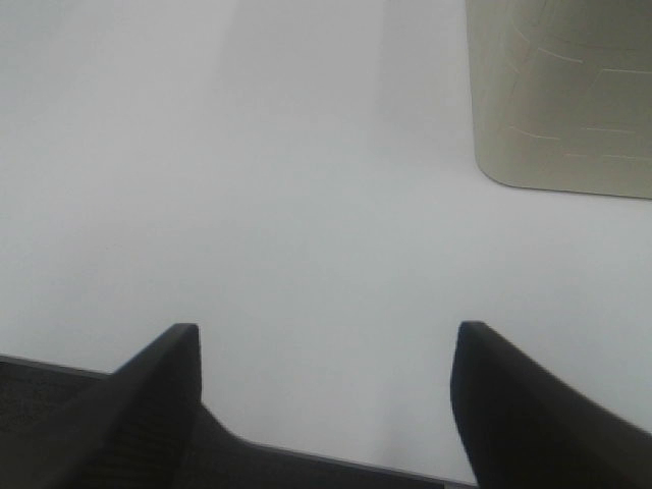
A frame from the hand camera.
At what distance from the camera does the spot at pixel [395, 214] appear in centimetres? That's 39.1 centimeters.
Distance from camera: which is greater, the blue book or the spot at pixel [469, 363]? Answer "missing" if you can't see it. missing
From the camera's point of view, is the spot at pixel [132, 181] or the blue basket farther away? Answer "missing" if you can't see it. missing
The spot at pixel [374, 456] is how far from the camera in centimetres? Close to 30.0 centimeters.
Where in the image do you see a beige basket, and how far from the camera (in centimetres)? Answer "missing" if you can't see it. [560, 92], 31.8 centimeters
